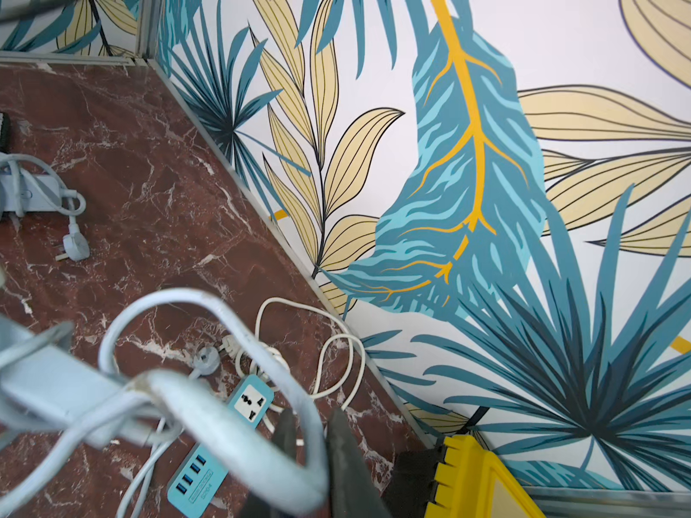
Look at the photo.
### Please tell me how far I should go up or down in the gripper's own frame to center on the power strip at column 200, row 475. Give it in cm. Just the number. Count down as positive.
29.5

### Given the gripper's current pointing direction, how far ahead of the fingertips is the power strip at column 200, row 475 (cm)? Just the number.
14.1

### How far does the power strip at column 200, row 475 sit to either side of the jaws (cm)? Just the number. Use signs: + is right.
-13.5

